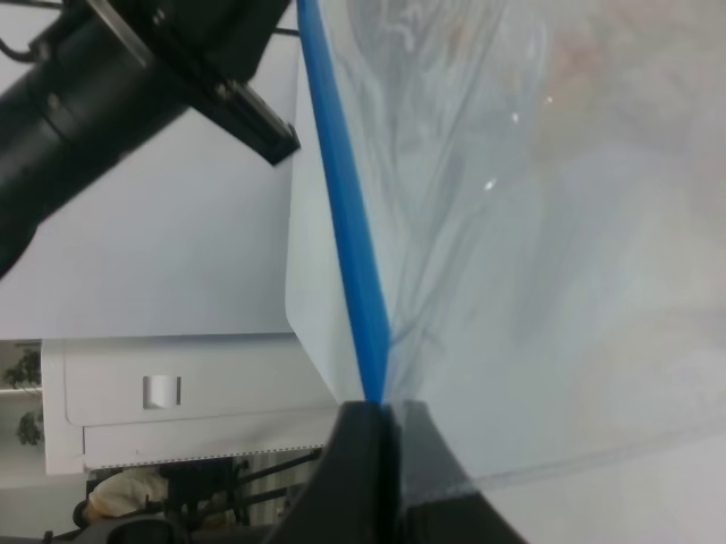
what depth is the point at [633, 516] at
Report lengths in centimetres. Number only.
28.0
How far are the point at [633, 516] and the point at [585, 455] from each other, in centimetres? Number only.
3.2
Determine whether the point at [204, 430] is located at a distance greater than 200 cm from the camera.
no
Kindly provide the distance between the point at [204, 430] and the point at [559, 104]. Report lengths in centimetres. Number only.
116.8
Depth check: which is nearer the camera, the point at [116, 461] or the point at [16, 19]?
point at [16, 19]
